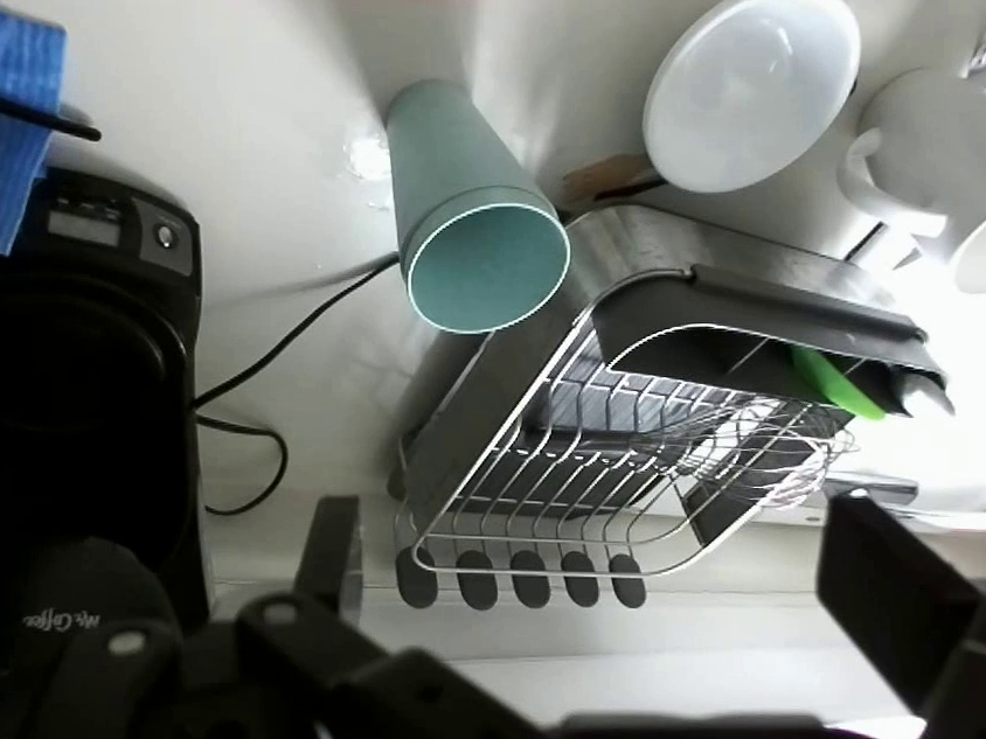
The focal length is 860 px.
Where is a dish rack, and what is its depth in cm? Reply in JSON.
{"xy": [630, 424], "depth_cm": 72.4}
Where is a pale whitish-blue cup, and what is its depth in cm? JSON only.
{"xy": [485, 246], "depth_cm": 48.3}
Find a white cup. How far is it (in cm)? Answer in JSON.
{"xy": [957, 171], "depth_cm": 52.6}
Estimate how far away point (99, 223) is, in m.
0.494
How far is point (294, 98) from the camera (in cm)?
49.5
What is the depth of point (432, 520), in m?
0.677
